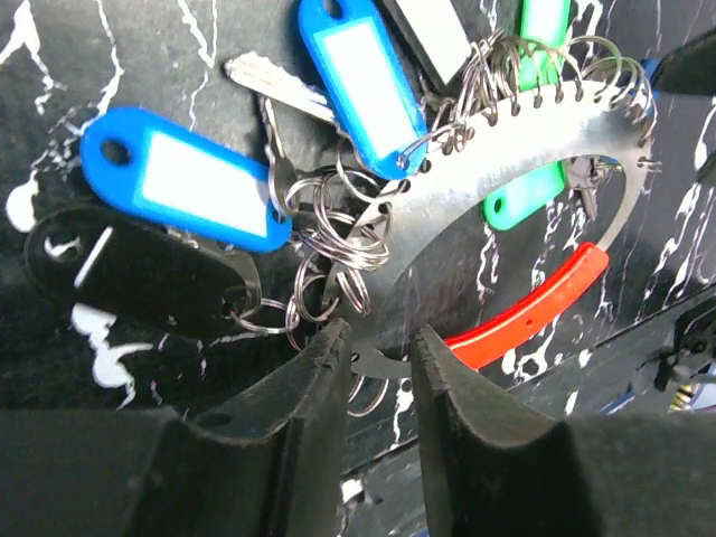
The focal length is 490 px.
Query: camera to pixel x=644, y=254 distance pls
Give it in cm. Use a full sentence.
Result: Pixel x=644, y=254 is at a depth of 27.0 cm.
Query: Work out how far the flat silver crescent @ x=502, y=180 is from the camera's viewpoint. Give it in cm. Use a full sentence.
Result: From the viewpoint of this photo, the flat silver crescent @ x=502, y=180 is 14.7 cm away.
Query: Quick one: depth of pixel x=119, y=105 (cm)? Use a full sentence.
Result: From the viewpoint of this photo, pixel x=119, y=105 is 10.0 cm away.
